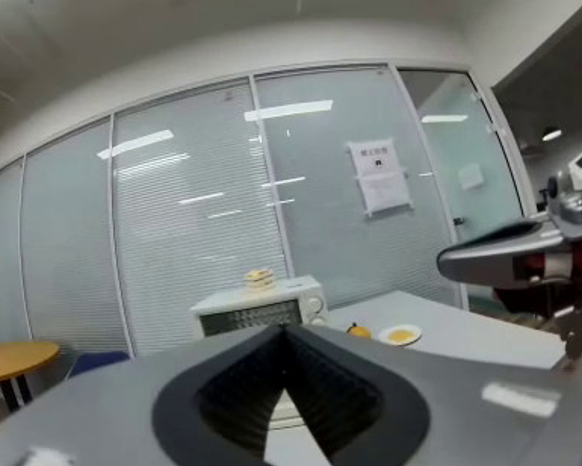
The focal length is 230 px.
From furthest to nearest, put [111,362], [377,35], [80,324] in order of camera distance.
[377,35] > [80,324] > [111,362]

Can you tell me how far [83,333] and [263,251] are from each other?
137.0 cm

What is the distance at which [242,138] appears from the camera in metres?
1.32

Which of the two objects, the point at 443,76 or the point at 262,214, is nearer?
the point at 262,214

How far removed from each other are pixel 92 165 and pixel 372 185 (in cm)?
191.4

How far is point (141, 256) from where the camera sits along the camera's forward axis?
1221 millimetres

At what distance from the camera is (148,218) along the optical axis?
124.2 centimetres

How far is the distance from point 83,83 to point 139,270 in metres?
1.74

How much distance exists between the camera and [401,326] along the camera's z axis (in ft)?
2.59

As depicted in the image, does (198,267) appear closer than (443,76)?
Yes

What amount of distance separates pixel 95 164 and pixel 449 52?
308.2 centimetres

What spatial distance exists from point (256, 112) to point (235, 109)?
0.15 meters

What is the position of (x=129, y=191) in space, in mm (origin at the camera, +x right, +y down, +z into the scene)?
(-1043, -258, 1245)

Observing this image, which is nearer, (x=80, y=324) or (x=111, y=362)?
(x=111, y=362)

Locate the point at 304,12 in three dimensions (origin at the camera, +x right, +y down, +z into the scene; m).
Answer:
(0.151, -1.833, 1.417)

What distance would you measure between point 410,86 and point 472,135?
0.64 meters

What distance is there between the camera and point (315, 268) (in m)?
1.29

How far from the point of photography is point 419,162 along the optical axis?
1371 millimetres

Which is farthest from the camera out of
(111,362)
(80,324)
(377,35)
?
(377,35)

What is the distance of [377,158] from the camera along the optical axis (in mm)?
1347

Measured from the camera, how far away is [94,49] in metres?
1.28

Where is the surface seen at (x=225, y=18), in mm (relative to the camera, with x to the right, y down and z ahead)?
(-513, -1779, 1378)

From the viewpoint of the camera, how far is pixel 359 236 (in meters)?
1.31
